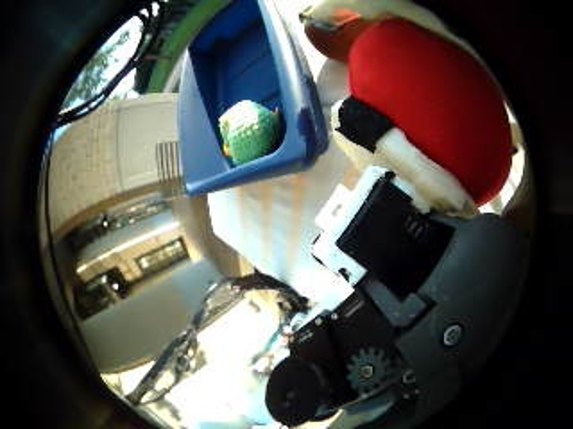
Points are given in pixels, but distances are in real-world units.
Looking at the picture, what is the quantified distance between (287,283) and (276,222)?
14.4cm

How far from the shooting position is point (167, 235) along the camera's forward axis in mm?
3108

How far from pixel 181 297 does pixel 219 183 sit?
158.41 inches

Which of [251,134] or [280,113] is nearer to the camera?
[251,134]

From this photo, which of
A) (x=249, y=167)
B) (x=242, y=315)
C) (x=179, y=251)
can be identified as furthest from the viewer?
(x=179, y=251)

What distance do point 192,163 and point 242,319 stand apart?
3.452 meters

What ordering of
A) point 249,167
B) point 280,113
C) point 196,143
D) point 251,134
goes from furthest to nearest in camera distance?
point 196,143 > point 280,113 > point 251,134 > point 249,167

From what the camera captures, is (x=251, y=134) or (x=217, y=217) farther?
(x=217, y=217)

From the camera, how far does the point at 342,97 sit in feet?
0.376

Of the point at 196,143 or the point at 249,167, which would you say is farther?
the point at 196,143

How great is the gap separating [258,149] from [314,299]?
0.282 m

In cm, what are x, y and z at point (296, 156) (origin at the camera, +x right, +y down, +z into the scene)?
(0.6, -3.0, 7.1)

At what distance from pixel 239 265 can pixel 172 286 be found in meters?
2.278

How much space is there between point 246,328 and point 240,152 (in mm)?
3478

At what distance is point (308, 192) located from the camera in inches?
7.13

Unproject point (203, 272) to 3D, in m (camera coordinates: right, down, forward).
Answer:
(-2.294, 1.714, 3.225)

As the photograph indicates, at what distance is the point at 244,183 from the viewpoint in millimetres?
111

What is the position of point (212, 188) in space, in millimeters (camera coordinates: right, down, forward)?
(-84, -26, 143)

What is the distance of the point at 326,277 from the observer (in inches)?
8.13

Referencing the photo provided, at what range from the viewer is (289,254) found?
0.242 m

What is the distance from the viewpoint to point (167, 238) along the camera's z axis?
3.114m

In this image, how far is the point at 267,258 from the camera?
0.288 m

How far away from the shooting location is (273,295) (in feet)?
6.637
